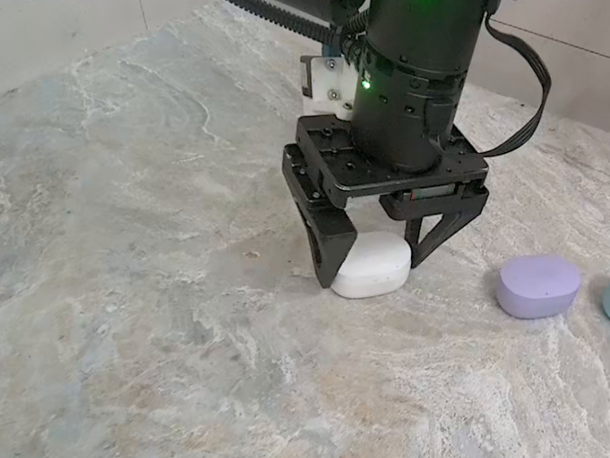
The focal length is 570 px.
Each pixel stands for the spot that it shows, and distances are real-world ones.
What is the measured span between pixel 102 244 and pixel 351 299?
179mm

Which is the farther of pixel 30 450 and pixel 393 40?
pixel 30 450

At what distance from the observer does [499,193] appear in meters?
0.479

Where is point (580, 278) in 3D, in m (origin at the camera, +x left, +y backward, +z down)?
(-0.193, -0.364, 0.033)

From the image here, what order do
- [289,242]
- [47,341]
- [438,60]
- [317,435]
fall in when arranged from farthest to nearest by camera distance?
[289,242], [47,341], [317,435], [438,60]

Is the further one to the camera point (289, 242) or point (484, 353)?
point (289, 242)

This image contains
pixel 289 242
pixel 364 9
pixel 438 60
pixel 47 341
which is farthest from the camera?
pixel 289 242

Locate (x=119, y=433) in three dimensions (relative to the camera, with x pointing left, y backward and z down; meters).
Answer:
(0.094, -0.335, 0.104)

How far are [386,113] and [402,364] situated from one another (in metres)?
0.147

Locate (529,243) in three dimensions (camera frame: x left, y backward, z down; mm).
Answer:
(-180, -428, 11)

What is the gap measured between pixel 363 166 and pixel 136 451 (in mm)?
185

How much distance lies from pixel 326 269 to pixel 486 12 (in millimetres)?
163

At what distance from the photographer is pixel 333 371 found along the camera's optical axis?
1.157 feet

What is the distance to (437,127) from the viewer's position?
29.8 centimetres

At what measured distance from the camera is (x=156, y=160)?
524 millimetres

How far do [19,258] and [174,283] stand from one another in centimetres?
10.4

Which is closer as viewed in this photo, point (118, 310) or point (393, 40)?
point (393, 40)

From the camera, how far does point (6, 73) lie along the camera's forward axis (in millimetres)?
633

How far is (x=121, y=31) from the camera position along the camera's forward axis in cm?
71.3

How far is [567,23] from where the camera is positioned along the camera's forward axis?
0.593 meters

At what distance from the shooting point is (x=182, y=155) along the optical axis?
20.79 inches

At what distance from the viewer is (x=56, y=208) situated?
482mm

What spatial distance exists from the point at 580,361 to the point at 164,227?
0.313 m
